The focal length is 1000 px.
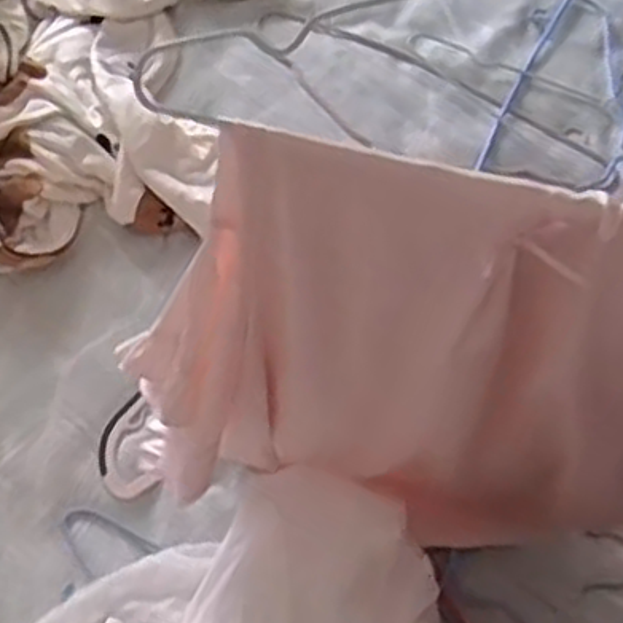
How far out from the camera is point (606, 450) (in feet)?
2.11

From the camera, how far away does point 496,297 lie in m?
0.54

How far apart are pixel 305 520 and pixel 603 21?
0.79 metres

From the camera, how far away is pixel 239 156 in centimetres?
53.7

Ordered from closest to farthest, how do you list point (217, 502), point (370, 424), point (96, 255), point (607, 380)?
point (607, 380) < point (370, 424) < point (217, 502) < point (96, 255)

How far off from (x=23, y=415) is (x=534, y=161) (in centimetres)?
60.1

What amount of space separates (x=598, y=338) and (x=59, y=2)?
796 mm

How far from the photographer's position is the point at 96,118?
1000 mm

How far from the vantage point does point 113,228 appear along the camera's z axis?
3.220 feet

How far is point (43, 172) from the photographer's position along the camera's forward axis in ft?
3.10

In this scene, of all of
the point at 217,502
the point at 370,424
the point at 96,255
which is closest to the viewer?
the point at 370,424

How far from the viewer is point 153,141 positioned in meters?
0.98

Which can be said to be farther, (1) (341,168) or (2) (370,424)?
(2) (370,424)

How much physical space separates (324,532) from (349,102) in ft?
1.82

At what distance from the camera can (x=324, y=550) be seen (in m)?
0.73

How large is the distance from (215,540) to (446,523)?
188 millimetres

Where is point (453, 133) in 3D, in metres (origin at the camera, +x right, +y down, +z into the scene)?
(0.151, -0.195, 1.120)

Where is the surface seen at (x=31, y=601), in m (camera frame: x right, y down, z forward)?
(-0.230, 0.238, 0.813)

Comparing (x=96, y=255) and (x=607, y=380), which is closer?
(x=607, y=380)

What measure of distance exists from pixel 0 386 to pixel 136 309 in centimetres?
15.0

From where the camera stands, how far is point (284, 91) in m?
1.12

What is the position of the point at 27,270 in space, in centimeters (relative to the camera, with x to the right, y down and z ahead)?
(-26.9, -3.9, 92.6)
